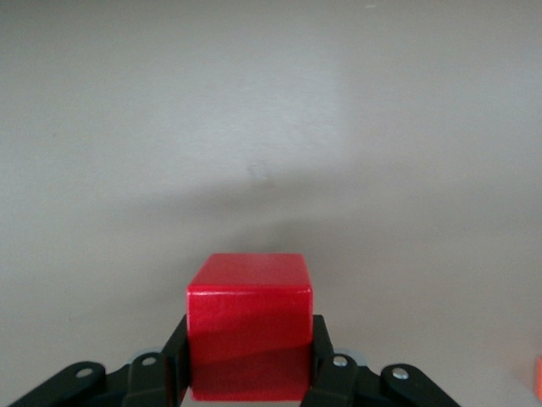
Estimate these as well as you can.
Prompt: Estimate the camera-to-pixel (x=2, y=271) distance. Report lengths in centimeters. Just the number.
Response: 33.8

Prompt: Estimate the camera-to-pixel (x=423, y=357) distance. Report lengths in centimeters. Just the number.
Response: 37.9

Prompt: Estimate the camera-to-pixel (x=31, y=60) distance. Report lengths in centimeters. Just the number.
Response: 30.7

